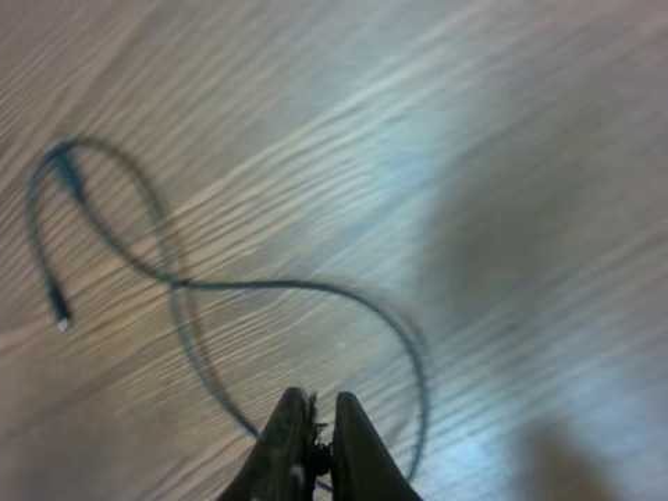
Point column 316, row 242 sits 30.5 centimetres from the camera.
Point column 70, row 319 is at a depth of 35.9 centimetres.
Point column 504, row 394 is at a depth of 29.7 centimetres.
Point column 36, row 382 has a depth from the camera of 37.8 centimetres.
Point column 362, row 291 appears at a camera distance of 30.4 centimetres.
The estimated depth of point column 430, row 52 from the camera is 26.9 centimetres.
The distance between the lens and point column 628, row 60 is 24.9 centimetres.
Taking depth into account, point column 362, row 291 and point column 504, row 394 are 11.5 centimetres apart.
